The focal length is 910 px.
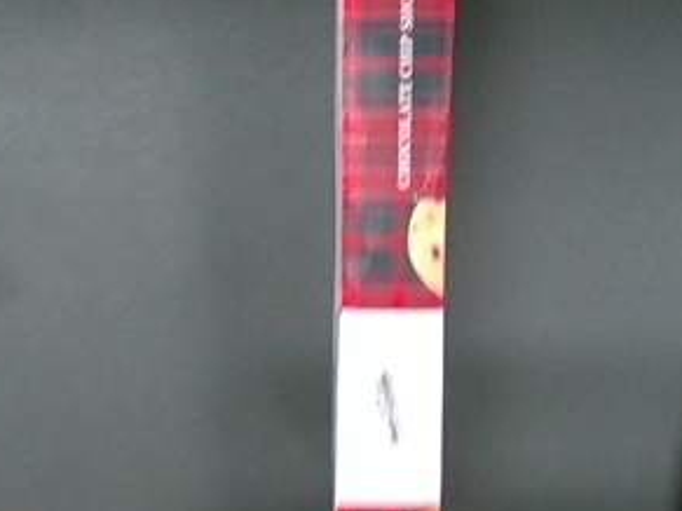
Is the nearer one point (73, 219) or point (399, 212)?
point (399, 212)

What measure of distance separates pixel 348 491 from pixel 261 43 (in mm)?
199

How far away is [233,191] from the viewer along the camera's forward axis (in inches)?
16.19

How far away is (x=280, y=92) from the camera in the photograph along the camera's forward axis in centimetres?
41.1

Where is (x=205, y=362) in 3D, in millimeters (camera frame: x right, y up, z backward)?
(-63, -49, -414)

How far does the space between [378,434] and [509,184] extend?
0.480ft

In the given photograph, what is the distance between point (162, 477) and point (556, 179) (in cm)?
22.6

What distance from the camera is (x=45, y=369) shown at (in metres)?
0.406

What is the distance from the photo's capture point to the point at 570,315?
42.8 centimetres

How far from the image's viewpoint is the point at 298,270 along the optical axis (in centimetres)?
41.6

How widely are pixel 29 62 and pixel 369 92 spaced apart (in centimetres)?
16.4

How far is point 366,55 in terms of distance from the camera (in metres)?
0.329

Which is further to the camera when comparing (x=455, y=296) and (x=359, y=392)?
(x=455, y=296)

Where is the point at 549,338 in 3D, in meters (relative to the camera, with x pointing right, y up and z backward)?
(0.096, -0.039, -0.427)

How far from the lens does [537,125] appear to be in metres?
0.422

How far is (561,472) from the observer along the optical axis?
0.432 m

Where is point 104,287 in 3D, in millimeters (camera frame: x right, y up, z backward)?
(-107, -14, -407)

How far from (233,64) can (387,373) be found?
161 millimetres

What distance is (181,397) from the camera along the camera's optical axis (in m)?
0.414

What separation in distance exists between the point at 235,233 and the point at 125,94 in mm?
77
